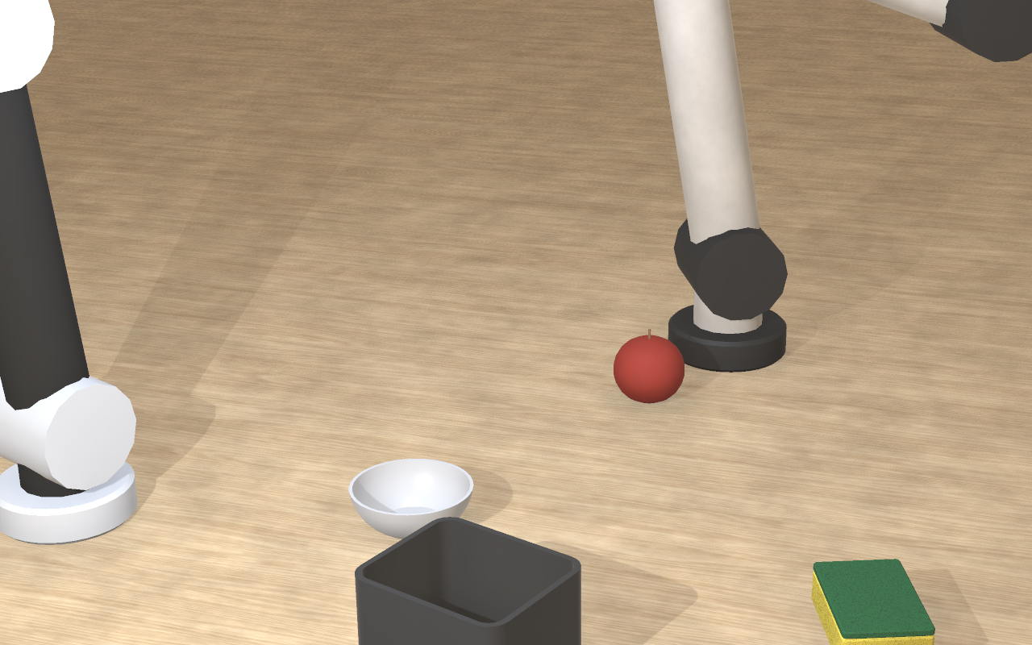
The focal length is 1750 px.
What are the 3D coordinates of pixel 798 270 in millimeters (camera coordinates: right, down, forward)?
(348, -64, 2153)

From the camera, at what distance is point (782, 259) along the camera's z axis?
1.830 m

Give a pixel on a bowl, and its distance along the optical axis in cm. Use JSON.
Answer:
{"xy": [409, 494], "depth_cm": 158.3}

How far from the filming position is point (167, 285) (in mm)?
2137

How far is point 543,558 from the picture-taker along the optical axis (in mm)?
1330

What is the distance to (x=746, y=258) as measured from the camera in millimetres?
1824

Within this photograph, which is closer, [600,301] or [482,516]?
[482,516]

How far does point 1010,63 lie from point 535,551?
2.116m

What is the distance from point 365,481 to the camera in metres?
1.565

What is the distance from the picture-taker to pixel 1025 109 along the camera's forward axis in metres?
2.851

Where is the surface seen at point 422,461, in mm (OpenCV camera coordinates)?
(-85, 126, 1585)

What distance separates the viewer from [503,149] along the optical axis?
8.769ft

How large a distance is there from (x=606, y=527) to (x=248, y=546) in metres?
0.314

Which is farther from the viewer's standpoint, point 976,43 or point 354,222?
point 354,222

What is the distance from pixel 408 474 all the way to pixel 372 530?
68mm

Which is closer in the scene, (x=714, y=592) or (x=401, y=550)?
(x=401, y=550)

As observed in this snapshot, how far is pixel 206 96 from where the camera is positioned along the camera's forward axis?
3.006m

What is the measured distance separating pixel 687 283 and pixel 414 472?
63.5 centimetres
